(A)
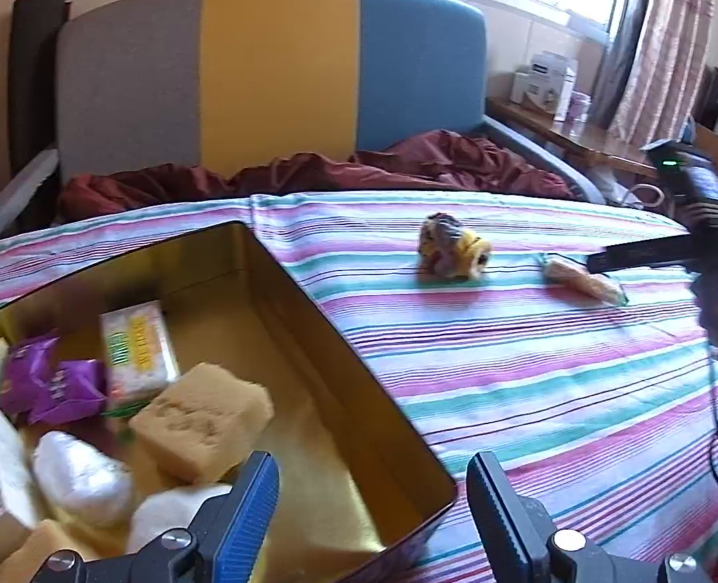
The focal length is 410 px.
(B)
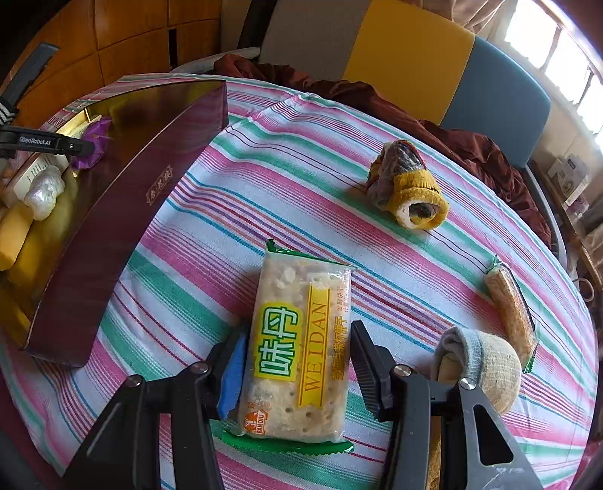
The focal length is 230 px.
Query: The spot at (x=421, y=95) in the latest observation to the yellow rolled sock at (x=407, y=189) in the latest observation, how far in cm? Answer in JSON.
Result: {"value_cm": 71.9}
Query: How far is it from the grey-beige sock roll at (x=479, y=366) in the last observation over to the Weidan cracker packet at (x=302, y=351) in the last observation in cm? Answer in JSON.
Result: {"value_cm": 10.6}
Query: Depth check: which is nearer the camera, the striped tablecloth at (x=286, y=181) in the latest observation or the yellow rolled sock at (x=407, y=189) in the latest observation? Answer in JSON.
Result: {"value": "yellow rolled sock"}
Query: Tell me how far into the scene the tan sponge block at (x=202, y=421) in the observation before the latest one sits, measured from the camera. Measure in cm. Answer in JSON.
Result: {"value_cm": 18.0}
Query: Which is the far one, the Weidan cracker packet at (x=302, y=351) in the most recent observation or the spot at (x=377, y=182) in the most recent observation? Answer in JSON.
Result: {"value": "spot at (x=377, y=182) in the most recent observation"}
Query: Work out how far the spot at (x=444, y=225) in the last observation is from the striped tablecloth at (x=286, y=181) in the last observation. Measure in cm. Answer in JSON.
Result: {"value_cm": 16.0}
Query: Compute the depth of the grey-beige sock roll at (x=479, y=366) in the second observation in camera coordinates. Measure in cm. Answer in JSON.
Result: {"value_cm": 9.6}
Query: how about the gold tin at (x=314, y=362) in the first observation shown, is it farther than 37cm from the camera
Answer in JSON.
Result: {"value": false}
